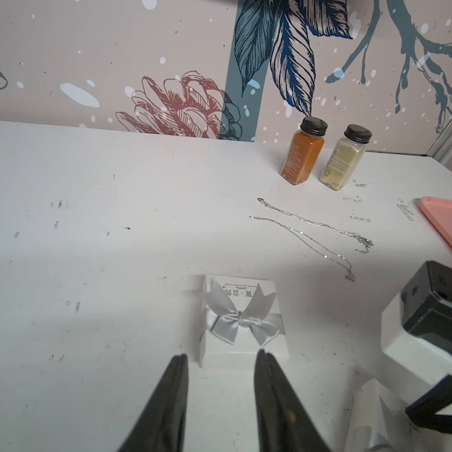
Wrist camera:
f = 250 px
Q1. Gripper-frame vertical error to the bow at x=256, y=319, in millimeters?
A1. down 86 mm

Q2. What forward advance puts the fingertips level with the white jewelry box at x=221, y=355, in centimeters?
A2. around 7.9 cm

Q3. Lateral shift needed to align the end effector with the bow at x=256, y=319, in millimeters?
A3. right 32 mm

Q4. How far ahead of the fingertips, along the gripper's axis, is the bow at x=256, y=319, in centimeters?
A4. around 10.2 cm

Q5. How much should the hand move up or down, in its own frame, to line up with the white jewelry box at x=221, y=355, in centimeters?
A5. down 10.0 cm

